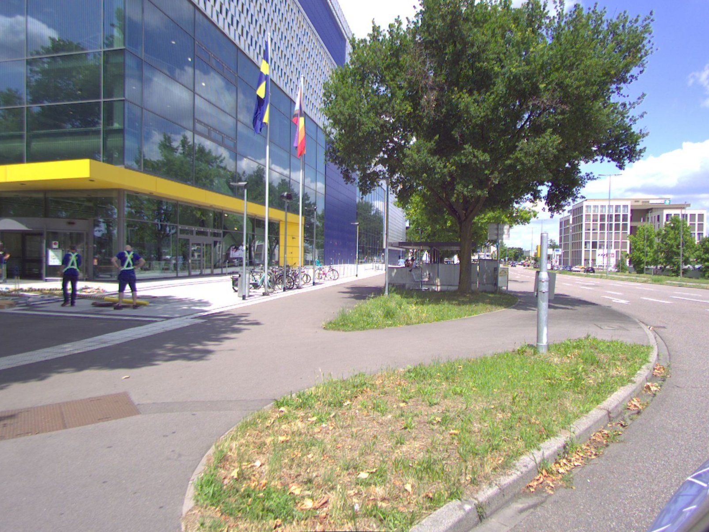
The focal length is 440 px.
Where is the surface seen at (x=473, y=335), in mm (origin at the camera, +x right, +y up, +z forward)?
(2391, -1354, 8900)

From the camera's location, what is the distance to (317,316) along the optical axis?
1215cm

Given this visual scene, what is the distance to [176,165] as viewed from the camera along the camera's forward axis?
43.9 metres

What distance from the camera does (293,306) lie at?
14.4 meters

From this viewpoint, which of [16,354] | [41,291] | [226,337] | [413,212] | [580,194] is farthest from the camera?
[413,212]

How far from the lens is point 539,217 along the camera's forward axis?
41490 millimetres

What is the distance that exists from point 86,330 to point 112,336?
1115 mm

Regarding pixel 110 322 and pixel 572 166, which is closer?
pixel 110 322

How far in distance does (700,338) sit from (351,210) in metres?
56.4

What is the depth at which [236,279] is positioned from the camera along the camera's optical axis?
742 inches

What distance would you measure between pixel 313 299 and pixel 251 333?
752 centimetres

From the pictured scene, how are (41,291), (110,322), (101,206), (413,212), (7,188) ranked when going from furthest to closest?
(101,206)
(413,212)
(7,188)
(41,291)
(110,322)

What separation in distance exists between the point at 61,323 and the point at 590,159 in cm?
1734

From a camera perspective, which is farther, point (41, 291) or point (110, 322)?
point (41, 291)

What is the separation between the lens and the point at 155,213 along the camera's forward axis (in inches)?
1880

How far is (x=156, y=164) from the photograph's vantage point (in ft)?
154

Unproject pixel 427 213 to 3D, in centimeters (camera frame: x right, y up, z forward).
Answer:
(394, 272, 2374)

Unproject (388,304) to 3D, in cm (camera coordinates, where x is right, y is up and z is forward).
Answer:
(109, -119, 1402)

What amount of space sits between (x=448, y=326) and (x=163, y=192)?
709 inches

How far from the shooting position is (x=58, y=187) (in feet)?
69.2

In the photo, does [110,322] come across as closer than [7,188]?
Yes

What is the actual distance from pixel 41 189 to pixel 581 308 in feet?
81.4

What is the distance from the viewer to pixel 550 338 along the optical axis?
8365 millimetres
